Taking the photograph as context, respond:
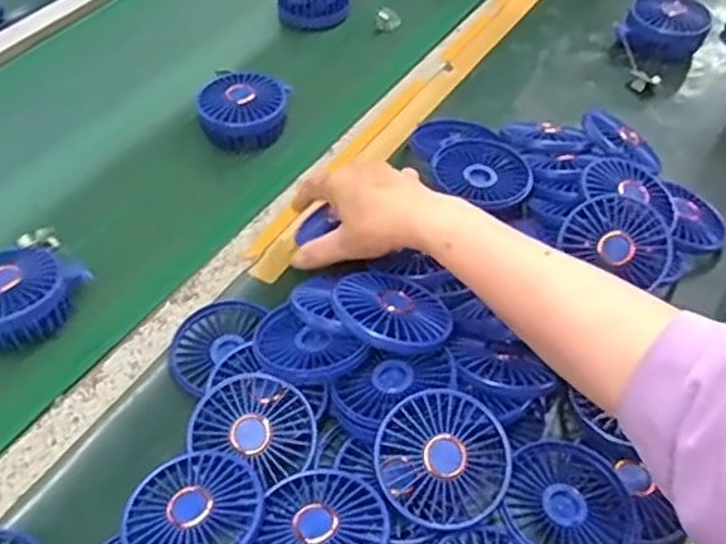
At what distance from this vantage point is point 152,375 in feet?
1.815

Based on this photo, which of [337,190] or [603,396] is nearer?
[603,396]

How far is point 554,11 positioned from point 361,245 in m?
0.519

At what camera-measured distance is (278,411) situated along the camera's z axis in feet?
1.668

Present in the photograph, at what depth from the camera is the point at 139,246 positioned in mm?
945

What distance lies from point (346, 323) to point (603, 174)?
10.70 inches

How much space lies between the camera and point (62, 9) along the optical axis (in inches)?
36.59

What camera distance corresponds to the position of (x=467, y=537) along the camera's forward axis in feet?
1.520

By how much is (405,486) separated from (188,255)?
54.9cm

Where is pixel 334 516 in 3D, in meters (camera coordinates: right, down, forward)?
(-0.018, 0.150, 0.448)

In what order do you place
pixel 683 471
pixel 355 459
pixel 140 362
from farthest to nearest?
pixel 140 362, pixel 355 459, pixel 683 471

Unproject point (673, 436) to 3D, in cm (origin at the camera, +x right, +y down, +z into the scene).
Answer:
(17.0, 9.0, 40.7)

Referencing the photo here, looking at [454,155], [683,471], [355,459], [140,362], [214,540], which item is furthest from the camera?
[454,155]

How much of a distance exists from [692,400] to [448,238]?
174 mm

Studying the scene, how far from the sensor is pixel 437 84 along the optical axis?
789 millimetres

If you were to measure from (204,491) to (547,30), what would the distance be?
2.181ft

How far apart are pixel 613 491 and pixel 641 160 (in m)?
0.321

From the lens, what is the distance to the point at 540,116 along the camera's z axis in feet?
2.531

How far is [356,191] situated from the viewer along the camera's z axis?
532 mm

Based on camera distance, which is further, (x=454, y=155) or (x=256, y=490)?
(x=454, y=155)

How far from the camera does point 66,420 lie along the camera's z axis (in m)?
0.527

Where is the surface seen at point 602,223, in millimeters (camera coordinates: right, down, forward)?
(192, -39, 598)

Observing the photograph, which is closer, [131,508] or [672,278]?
[131,508]
